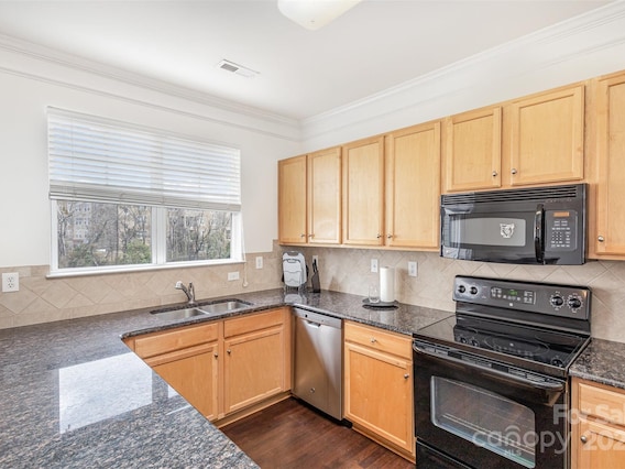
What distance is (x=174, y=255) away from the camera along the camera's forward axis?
9.73ft

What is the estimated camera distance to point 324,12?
1.44m

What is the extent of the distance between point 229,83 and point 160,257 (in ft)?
5.03

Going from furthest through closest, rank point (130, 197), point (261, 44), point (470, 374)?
point (130, 197)
point (261, 44)
point (470, 374)

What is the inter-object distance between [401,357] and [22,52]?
121 inches

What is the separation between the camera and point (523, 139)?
190 cm

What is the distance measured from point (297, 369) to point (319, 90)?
93.4 inches

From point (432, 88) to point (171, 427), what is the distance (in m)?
2.70

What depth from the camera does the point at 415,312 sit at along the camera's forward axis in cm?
251

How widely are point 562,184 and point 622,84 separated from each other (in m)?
0.50

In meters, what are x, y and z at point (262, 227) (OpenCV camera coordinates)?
(-0.51, -0.07, 3.47)

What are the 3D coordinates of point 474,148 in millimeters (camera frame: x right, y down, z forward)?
(998, -531, 2085)

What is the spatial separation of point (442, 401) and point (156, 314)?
2064 mm

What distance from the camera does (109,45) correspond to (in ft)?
7.15

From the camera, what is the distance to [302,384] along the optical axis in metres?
2.85

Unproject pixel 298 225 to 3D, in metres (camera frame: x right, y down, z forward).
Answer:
(-0.13, -0.09, 3.32)

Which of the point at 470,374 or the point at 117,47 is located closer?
the point at 470,374

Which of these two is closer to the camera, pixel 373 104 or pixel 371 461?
pixel 371 461

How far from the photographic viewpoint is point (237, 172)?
10.8 ft

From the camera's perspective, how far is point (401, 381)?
2158mm

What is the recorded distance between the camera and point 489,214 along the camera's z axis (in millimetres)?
1991

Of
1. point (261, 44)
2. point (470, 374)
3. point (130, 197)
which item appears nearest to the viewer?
point (470, 374)
